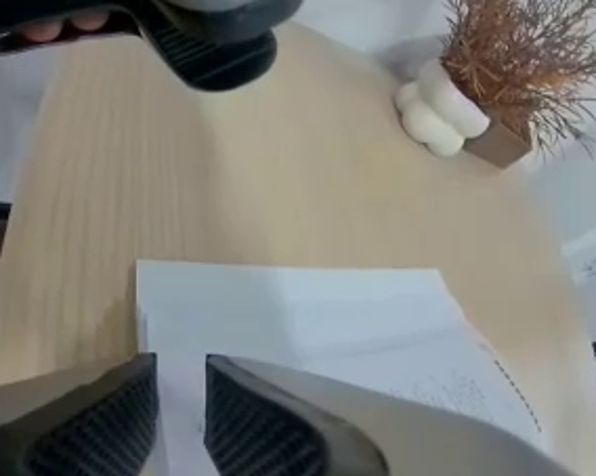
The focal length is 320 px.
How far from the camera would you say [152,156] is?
17.0 centimetres

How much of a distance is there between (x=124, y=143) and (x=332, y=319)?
162mm

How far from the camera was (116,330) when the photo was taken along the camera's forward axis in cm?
12.2

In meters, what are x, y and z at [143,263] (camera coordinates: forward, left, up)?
(0.140, 0.073, -0.014)

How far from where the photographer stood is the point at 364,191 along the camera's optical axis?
281 mm

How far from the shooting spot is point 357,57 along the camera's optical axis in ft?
1.475

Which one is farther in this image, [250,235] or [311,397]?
[250,235]

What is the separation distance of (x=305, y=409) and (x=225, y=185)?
0.478ft

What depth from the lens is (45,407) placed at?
0.174 feet

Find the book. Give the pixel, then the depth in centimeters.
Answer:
(338, 332), 19.0 centimeters

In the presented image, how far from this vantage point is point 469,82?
33.4 centimetres

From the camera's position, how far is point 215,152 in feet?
0.659

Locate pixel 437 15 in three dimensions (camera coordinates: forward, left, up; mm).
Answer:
(450, -245, 337)

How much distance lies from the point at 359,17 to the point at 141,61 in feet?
1.193

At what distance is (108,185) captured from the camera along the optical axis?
0.145m

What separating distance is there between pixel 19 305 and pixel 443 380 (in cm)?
23.5

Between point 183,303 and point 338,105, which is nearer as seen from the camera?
point 183,303
